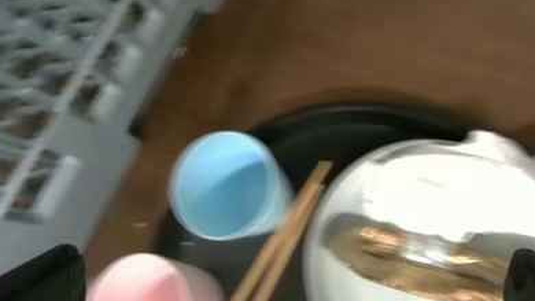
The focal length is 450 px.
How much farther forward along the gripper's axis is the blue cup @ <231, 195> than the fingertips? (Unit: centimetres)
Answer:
22.5
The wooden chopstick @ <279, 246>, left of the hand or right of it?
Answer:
left
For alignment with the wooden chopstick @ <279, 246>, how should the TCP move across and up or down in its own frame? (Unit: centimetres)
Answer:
left by 1.2, down by 18.7
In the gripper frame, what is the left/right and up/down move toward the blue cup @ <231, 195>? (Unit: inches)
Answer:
left by 2.0, down by 5.6
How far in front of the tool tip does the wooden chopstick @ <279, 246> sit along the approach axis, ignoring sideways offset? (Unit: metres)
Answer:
0.216
